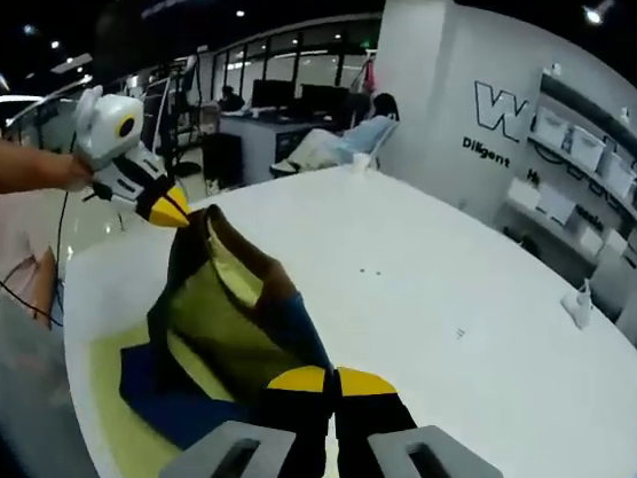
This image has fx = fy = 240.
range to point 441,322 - 14.9 in
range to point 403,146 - 89.7 in
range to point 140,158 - 8.6 in
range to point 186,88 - 87.3 in
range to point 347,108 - 89.4 in
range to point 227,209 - 24.3 in
